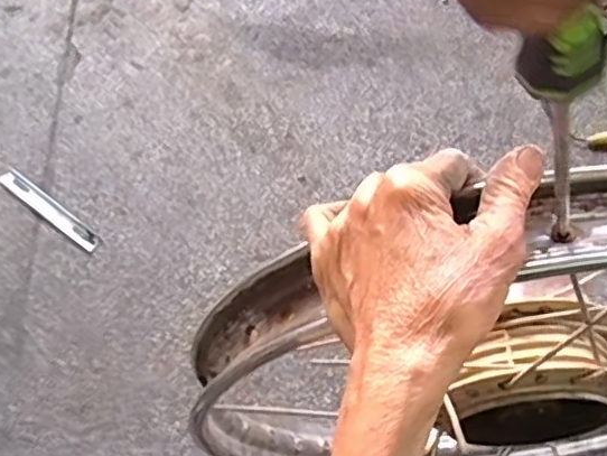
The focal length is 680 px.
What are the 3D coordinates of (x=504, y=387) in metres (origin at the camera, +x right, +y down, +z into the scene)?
(0.134, 0.106, 0.433)

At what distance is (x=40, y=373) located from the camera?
81.1cm

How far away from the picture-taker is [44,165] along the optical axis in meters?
0.946

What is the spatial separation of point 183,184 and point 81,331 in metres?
0.214

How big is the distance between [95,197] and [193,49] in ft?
0.855

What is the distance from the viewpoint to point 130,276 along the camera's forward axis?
853mm

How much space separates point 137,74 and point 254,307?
0.698 metres

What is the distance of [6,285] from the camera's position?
869mm

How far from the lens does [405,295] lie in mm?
263

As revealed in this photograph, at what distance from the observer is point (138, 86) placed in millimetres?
996

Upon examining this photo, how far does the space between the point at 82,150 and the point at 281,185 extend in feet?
0.874

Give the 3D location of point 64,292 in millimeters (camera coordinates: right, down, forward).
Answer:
(-271, 78, 854)

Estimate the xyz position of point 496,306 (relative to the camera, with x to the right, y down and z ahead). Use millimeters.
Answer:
(78, 32, 263)

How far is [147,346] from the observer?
31.67 inches

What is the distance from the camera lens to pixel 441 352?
0.826 feet

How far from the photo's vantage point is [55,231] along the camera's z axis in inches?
35.20
